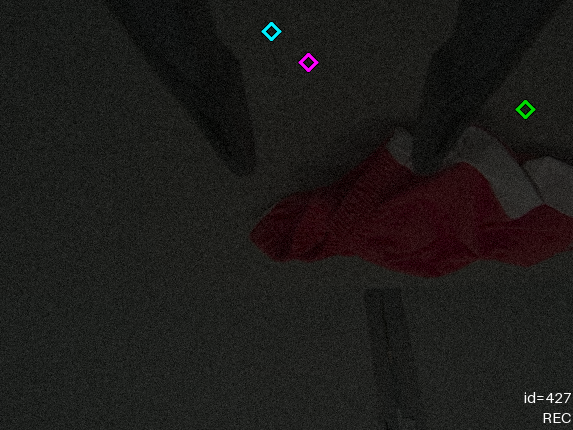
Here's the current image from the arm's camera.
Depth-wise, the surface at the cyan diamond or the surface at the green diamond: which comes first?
surface at the cyan diamond
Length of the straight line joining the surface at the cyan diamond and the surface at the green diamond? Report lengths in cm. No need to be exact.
15
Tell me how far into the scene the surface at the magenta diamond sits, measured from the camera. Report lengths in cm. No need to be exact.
19
